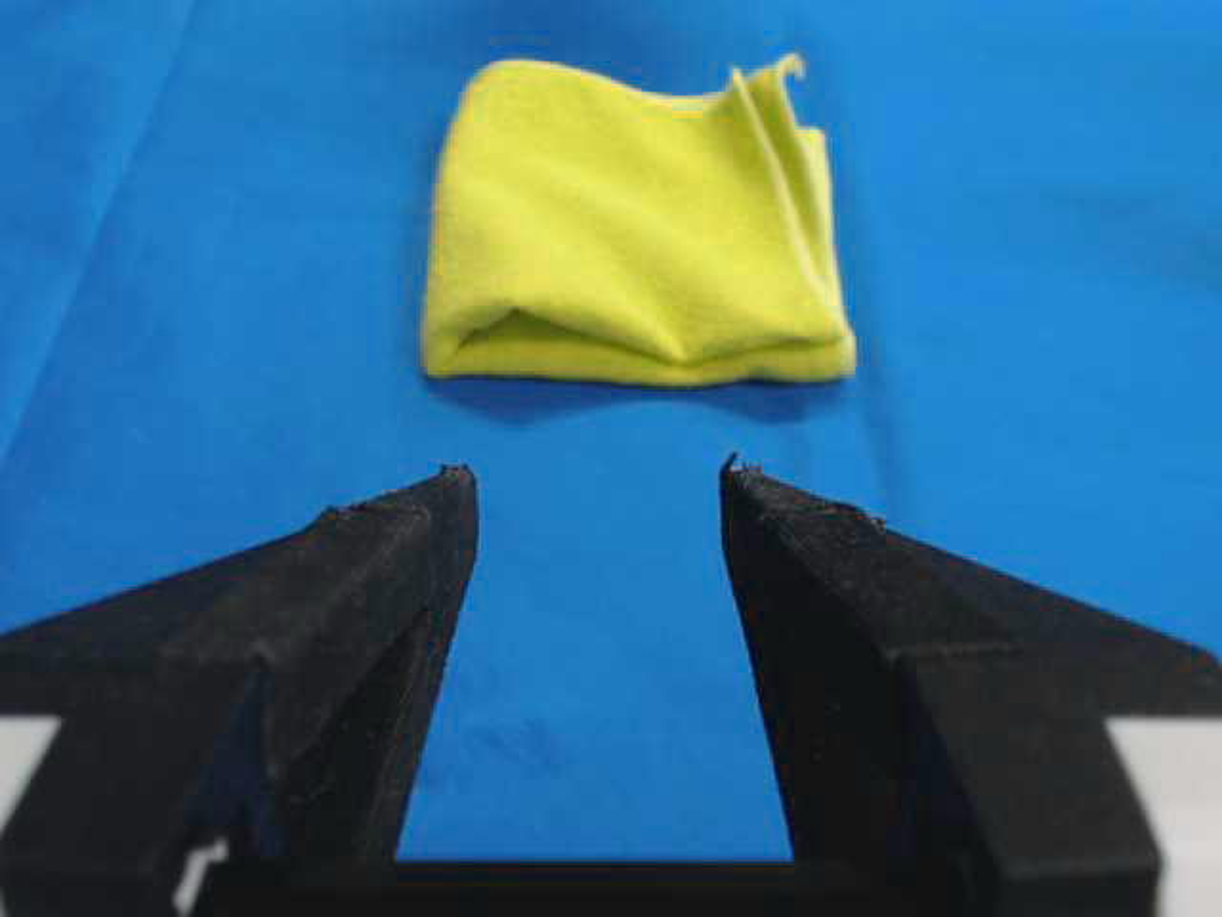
What is the direct line distance between the yellow towel seen at (634, 237) and the blue cloth seen at (218, 163)? Close to 0.173 m.
Give your best guess for how wide the yellow towel is. Looks like 0.140 m.
Compute the depth of the yellow towel in camera coordinates. 0.422 m from the camera.
